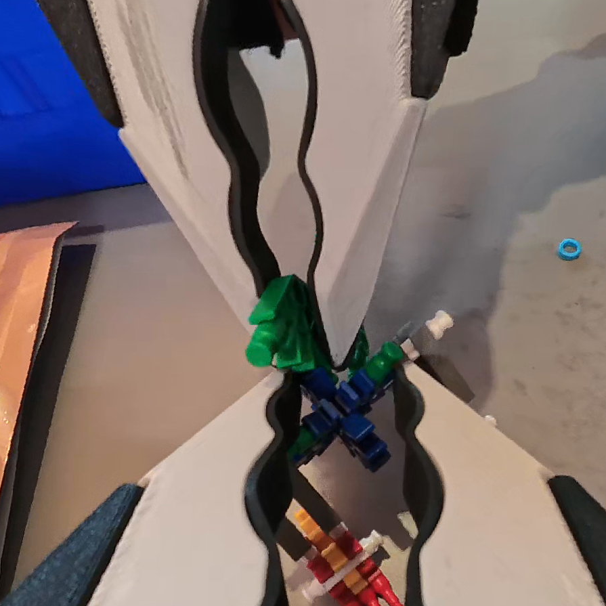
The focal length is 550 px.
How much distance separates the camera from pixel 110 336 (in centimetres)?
26.8

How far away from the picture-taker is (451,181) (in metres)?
0.280

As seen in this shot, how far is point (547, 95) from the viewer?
11.74 inches

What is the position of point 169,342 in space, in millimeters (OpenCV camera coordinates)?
(-59, 22, 260)

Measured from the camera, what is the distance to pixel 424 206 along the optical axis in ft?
0.900

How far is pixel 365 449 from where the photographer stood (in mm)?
138

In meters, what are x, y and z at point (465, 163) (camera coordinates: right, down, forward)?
(0.082, -0.064, 0.284)

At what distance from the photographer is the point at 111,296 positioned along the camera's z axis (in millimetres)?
281

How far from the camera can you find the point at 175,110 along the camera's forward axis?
128mm

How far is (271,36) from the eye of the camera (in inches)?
5.93

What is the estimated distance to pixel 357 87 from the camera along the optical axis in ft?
0.386

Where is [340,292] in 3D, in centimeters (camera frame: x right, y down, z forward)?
(1.0, -0.1, 13.1)
